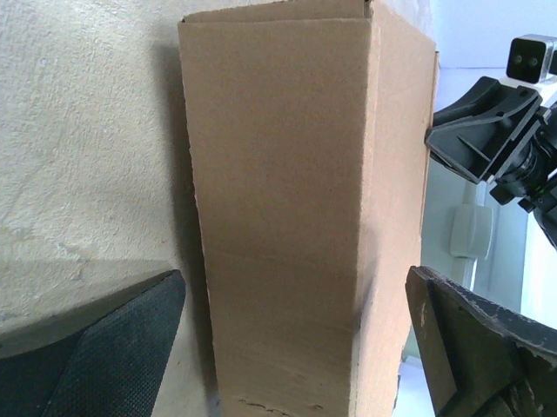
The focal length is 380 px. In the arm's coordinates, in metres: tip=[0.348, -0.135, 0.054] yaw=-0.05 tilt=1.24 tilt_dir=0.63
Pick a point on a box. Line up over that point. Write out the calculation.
Box: pixel (308, 71)
Spot straight below the gripper: (300, 272)
Error right in the image ~ -0.031 m (measured in the arm's xy plane; from this camera angle, the point appears right of the landing spot)
Error up in the image ~ 0.070 m
Image right, in the arm's axes = (cos(yaw), sin(yaw)) = (cos(-0.05), sin(-0.05)) = (0.999, -0.050)
Image up, in the arm's axes = (-sin(yaw), cos(yaw)) = (0.050, 0.999)
Move = error right * image right + error up * image up = -0.031 * (0.999, -0.050) + 0.070 * (0.050, 0.999) = (-0.027, 0.071) m
New position = tip + move = (0.348, -0.135) + (-0.027, 0.071) = (0.321, -0.064) m
Distance to move = sqrt((-0.027)**2 + 0.071**2) = 0.076 m
Lined up already (within 0.02 m)? 0.076 >= 0.02, so no
